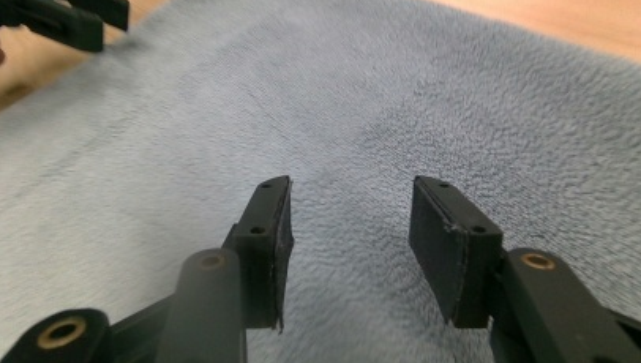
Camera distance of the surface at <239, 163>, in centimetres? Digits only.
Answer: 18.4
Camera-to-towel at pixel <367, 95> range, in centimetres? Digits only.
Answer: 19.3
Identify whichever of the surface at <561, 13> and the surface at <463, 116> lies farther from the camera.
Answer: surface at <561, 13>
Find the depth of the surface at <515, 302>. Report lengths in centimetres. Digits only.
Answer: 6.3
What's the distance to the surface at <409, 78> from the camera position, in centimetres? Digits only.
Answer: 19.4
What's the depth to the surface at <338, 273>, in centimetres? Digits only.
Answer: 13.8
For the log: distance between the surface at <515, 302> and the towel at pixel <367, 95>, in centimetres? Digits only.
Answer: 14.8
